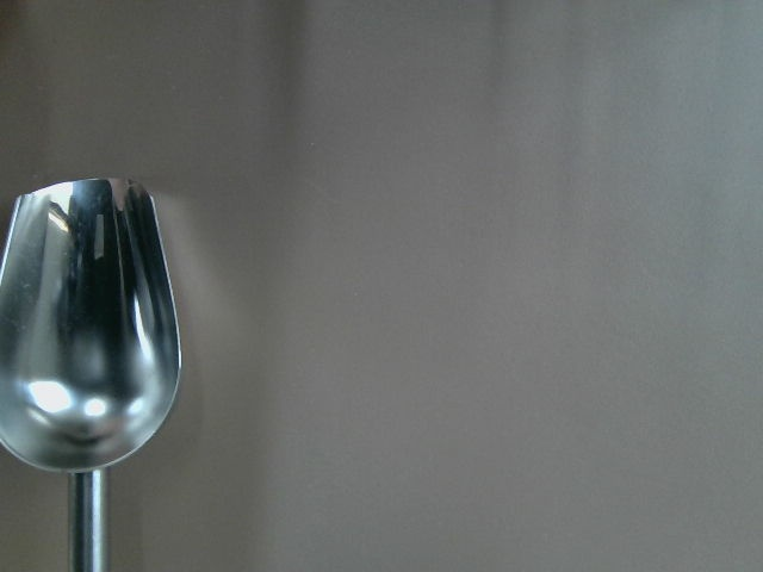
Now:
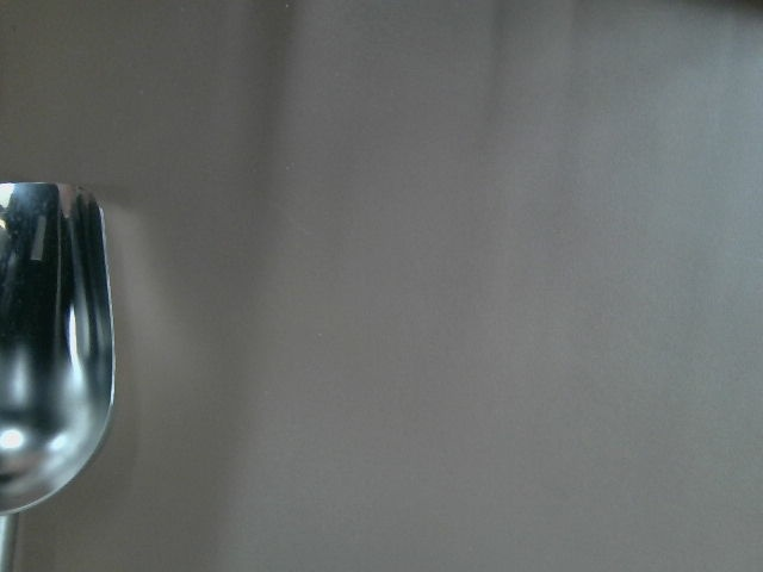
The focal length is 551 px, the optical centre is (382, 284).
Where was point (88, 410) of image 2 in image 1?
[159, 377]
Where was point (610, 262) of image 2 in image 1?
[621, 203]
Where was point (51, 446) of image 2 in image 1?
[130, 410]
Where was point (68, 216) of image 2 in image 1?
[122, 208]
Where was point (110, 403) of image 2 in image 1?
[178, 367]
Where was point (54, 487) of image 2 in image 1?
[136, 445]
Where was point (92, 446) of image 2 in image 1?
[166, 408]
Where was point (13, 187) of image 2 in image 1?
[72, 186]
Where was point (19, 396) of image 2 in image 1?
[97, 371]
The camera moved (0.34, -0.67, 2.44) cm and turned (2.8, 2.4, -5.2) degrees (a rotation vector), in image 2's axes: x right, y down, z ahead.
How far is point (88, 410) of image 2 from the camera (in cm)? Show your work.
In image 1: (159, 377)
Lens distortion: small
Without the rotation = (159, 377) rotated by (-2.8, -2.4, 5.2) degrees = (121, 385)
Parallax in x = 121 - 88 = 33 px
Pixels from centre = 121 - 382 = -261 px
Depth = (focal length * move right - pixels from centre * move ahead) / parallax = (551 * 0.34 - (-261) * 2.44) / 33 = (187.34 - (-636.84)) / 33 = 824.18 / 33 = 25.0 cm
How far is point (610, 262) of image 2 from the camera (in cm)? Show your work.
In image 1: (621, 203)
Lens distortion: small
Without the rotation = (621, 203) rotated by (-2.8, -2.4, 5.2) degrees = (598, 252)
Parallax in x = 598 - 610 = -12 px
Pixels from centre = 598 - 382 = 216 px
Depth = (focal length * move right - pixels from centre * move ahead) / parallax = (551 * 0.34 - 216 * 2.44) / (-12) = (187.34 - 527.04) / (-12) = -339.7 / (-12) = 28.3 cm
